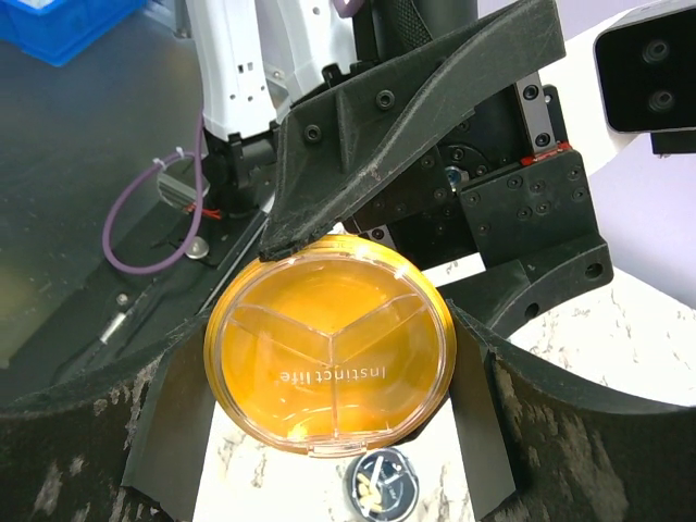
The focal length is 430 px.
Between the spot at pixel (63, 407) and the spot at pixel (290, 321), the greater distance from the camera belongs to the spot at pixel (290, 321).
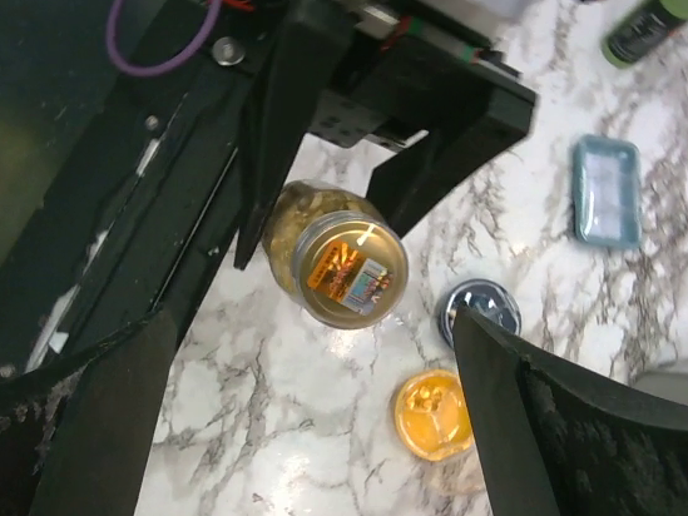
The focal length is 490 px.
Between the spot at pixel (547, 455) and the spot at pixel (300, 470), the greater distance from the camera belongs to the spot at pixel (300, 470).
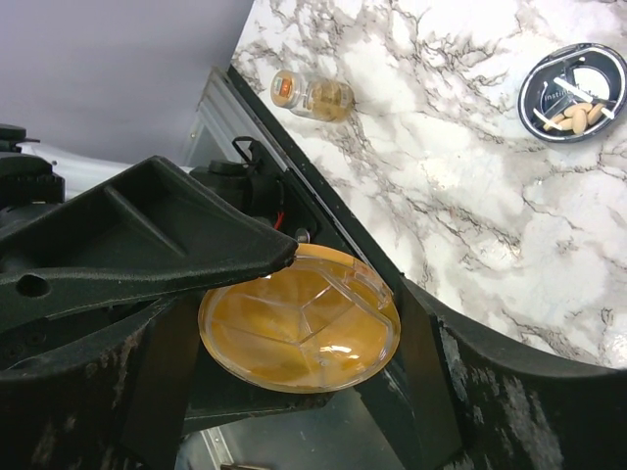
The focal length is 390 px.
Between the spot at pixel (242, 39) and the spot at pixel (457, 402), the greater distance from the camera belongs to the spot at pixel (242, 39).
